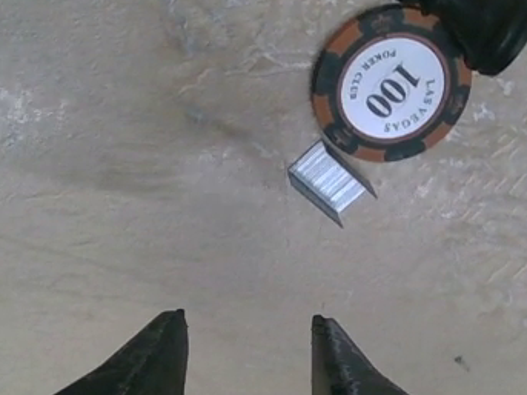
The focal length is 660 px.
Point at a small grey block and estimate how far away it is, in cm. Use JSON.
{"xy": [324, 179], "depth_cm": 17.4}
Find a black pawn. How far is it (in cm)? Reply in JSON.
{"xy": [487, 17], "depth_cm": 14.2}
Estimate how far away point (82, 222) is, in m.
0.17
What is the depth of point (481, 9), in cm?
14.2
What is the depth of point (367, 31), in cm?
15.3
